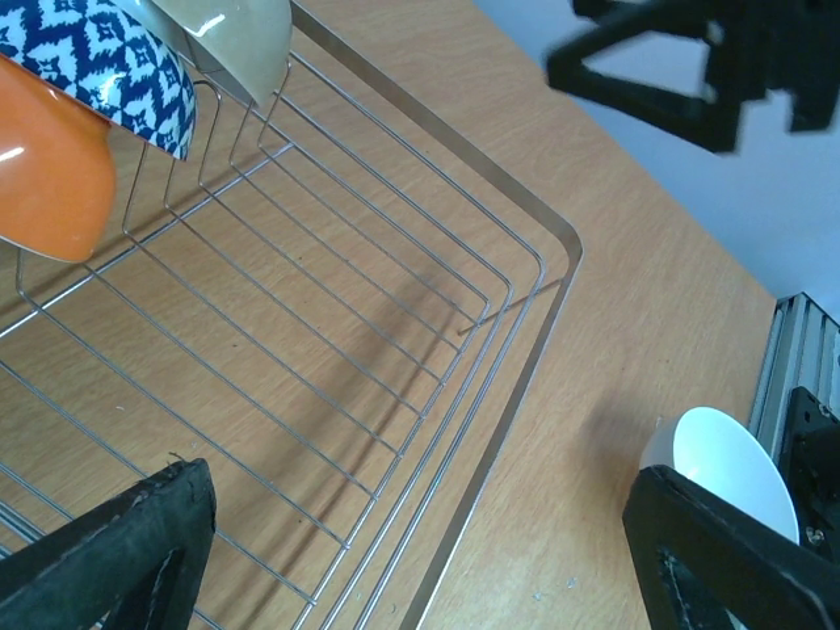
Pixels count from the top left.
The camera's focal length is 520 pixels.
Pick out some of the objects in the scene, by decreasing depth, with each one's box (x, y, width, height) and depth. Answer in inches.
white cup: [640, 407, 159, 136]; 15.8 in
metal wire dish rack: [0, 7, 583, 622]; 14.2 in
beige bowl: [113, 0, 178, 106]; 10.1 in
blue patterned bowl: [0, 0, 197, 159]; 7.9 in
orange bowl: [0, 56, 116, 206]; 7.9 in

